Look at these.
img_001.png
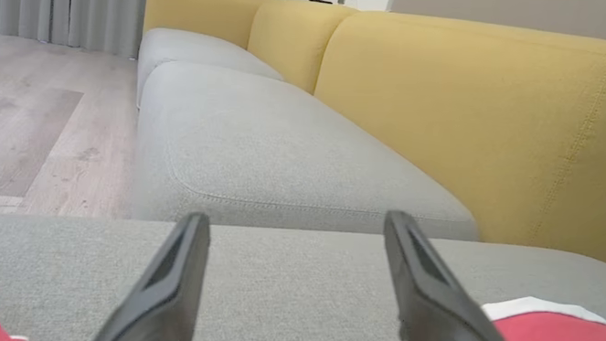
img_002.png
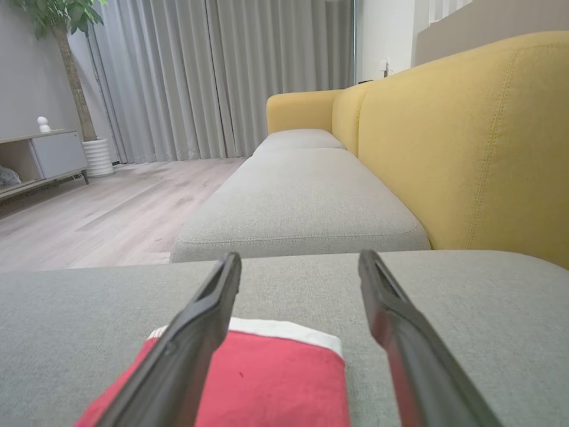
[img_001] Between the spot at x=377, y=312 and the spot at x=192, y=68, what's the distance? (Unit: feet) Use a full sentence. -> The spot at x=192, y=68 lies at a distance from the spot at x=377, y=312 of about 3.9ft.
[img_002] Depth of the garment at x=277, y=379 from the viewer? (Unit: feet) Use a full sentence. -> Relative to the camera, the garment at x=277, y=379 sits at a depth of 0.6ft.
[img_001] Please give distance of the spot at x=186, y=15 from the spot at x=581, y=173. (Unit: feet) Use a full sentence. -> The distance from the spot at x=186, y=15 to the spot at x=581, y=173 is 7.8ft.
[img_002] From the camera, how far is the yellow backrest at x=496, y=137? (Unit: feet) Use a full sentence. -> The camera's distance to the yellow backrest at x=496, y=137 comes out to 1.5ft.
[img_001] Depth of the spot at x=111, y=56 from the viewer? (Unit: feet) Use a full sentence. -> The depth of the spot at x=111, y=56 is 10.3ft.
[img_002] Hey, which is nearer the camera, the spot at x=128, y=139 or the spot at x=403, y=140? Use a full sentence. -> Measured from the camera, the closer of the spot at x=128, y=139 and the spot at x=403, y=140 is the spot at x=403, y=140.
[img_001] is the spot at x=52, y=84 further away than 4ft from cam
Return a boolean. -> True
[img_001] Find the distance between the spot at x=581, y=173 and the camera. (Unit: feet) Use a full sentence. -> The spot at x=581, y=173 lies at roughly 2.4ft from the camera.
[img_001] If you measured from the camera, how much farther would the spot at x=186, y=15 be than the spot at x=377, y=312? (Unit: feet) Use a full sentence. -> How much farther the spot at x=186, y=15 is than the spot at x=377, y=312 from the camera: 7.5ft.
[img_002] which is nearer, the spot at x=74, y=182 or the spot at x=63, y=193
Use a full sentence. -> Looking at the spot at x=74, y=182 and the spot at x=63, y=193, what sits nearer the lens is the spot at x=63, y=193.
